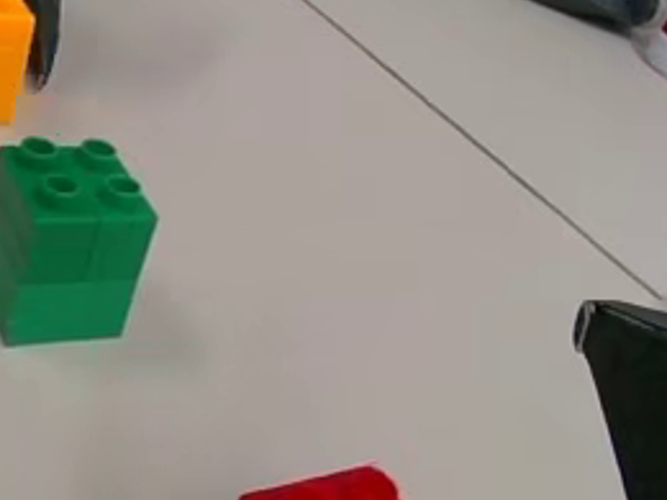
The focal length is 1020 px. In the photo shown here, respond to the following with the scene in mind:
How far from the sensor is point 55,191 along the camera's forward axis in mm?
221

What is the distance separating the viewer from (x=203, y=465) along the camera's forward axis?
22.3 cm

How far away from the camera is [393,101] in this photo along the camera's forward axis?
0.439 m

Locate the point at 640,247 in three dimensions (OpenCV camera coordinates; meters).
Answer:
(0.114, -0.001, 0.406)

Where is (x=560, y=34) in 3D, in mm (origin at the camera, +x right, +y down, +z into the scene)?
(134, -130, 642)

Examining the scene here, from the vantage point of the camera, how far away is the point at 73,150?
238mm

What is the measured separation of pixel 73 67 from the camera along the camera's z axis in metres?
0.357

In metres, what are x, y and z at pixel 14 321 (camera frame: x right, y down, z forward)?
(-0.073, 0.016, 0.225)

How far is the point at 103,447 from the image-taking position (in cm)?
21.6

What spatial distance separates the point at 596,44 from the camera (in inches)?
25.53

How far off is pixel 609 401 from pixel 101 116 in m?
0.263

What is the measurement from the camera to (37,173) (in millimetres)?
225

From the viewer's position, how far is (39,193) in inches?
8.49
